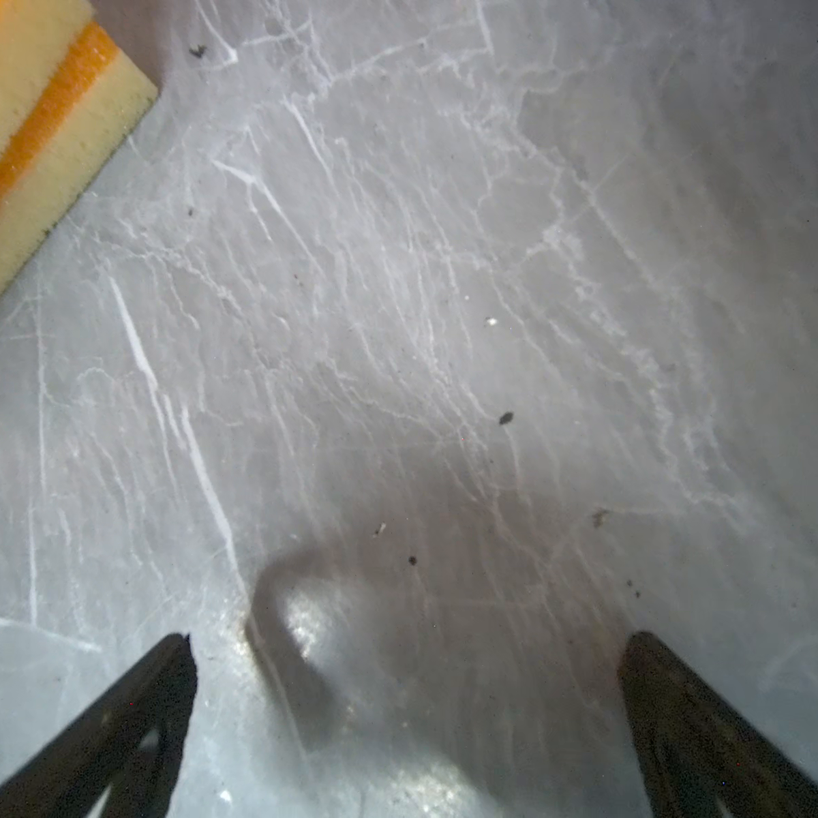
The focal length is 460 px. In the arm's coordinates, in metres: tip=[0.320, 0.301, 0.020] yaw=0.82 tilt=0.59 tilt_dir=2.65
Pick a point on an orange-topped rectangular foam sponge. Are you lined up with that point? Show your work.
Orange-topped rectangular foam sponge: at (99, 95)
Where the gripper would land: (416, 637)
Offset right in the picture ≈ -0.078 m
Offset up in the picture ≈ 0.124 m
Picture right, in the arm's axes = (cos(yaw), sin(yaw)) = (cos(0.82), sin(0.82)) = (0.682, 0.731)
Picture up, in the arm's axes = (-sin(yaw), cos(yaw)) = (-0.731, 0.682)
Move = offset right · picture right + offset up · picture up = -0.078 · (0.682, 0.731) + 0.124 · (-0.731, 0.682) = (-0.144, 0.028) m
Goal = tip + move = (0.320, 0.301) + (-0.144, 0.028) = (0.176, 0.329) m
Distance to move = √((-0.144)² + 0.028²) = 0.147 m
Lined up (within 0.02 m)? 0.147 ≥ 0.02, so no
